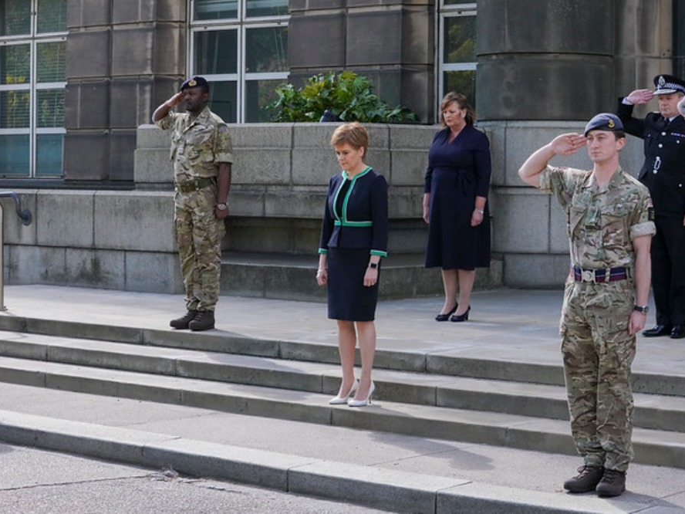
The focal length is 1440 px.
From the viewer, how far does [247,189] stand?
50.3ft

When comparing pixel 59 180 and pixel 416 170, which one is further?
pixel 59 180

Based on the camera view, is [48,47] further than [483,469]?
Yes

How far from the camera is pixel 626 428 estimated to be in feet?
24.2

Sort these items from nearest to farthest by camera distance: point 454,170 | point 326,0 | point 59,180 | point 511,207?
point 454,170 < point 511,207 < point 326,0 < point 59,180

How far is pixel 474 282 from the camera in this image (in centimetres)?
1513

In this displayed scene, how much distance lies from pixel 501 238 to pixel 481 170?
2.79 meters

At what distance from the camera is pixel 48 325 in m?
13.2

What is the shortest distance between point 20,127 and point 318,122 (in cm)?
912

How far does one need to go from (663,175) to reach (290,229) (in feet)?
17.0

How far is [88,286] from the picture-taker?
16.3 meters

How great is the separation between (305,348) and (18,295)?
5.35 m

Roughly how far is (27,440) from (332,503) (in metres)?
2.66

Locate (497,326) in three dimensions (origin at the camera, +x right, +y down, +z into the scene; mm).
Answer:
(1329, 600, 12352)

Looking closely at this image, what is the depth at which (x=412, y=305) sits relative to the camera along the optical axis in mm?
14094

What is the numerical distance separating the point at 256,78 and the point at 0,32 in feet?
17.4

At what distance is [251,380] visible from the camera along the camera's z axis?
1094 centimetres

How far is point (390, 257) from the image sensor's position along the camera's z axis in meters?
15.3

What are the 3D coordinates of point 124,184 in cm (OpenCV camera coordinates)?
(-315, -105, 2076)

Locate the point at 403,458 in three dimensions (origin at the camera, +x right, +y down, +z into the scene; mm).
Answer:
(368, 1206, 8625)

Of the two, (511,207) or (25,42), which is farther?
(25,42)

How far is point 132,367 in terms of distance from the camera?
38.8 ft

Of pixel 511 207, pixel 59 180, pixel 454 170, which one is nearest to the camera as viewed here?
pixel 454 170
